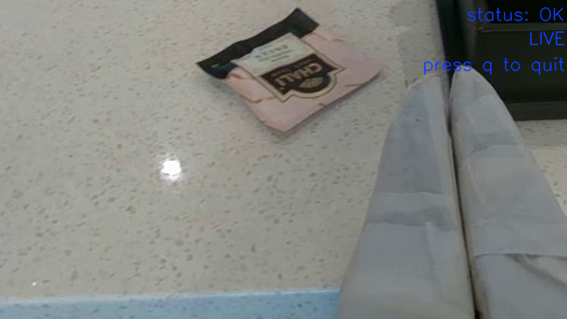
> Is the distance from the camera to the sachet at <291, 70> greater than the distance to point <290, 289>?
yes
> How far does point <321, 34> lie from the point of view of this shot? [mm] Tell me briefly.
Point <321, 34> sits about 414 mm away.
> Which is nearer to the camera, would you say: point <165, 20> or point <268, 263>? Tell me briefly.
That's point <268, 263>.
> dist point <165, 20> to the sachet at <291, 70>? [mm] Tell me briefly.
Around 127 mm, point to point.
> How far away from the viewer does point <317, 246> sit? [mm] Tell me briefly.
About 316 mm.
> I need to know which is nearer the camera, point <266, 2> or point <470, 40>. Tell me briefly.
Pretty sure it's point <470, 40>.
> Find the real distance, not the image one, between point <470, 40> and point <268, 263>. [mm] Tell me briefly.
It's about 157 mm.
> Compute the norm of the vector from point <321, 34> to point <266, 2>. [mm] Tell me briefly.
Straight line: 73 mm.
